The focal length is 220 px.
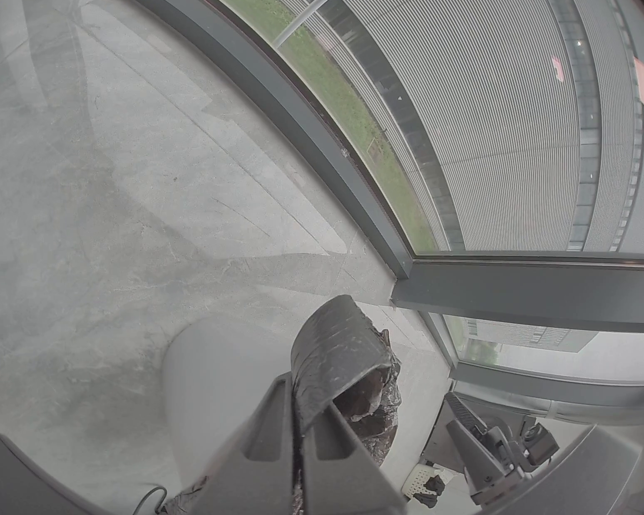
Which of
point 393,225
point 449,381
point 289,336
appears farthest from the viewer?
point 449,381

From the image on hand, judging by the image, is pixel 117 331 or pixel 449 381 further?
pixel 449 381

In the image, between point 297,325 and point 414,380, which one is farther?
point 414,380

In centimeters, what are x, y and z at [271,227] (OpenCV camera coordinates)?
(-8.5, -5.2, 36.0)

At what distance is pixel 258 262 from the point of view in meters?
0.344

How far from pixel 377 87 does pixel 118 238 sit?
457 mm

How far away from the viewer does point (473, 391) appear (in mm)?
1518

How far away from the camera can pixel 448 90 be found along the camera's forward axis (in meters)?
0.270

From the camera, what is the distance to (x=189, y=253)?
0.266 metres

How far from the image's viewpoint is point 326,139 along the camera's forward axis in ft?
1.286

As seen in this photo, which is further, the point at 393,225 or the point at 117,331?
the point at 393,225

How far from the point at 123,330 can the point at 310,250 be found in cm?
34.1

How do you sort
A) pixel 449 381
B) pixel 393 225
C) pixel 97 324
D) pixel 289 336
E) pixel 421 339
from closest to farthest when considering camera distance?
pixel 97 324, pixel 289 336, pixel 393 225, pixel 421 339, pixel 449 381

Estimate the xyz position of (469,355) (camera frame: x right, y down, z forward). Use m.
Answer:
(1.160, 0.735, 1.420)

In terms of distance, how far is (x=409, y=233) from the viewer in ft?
2.022

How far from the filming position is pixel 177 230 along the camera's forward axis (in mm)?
253

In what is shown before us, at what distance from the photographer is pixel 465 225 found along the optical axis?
501mm

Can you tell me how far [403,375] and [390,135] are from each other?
2.863 feet

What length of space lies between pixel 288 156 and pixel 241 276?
9.29 inches

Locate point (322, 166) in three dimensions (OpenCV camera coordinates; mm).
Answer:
(4, -181, 412)

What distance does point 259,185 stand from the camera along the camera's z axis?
34.0 centimetres

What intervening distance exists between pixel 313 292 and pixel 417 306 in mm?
371

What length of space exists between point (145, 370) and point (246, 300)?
18.8cm
